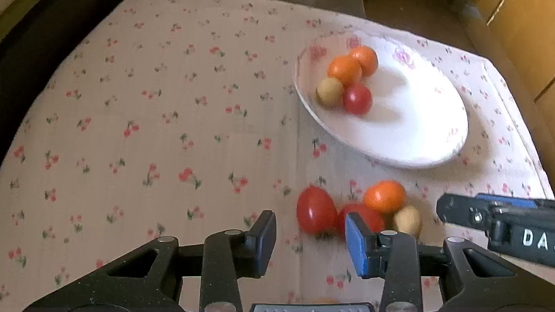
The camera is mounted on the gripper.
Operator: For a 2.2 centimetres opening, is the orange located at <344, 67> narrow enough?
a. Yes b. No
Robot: b. No
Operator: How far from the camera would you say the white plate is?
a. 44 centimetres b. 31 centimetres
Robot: b. 31 centimetres
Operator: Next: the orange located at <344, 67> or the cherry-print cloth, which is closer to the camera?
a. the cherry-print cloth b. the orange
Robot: a. the cherry-print cloth
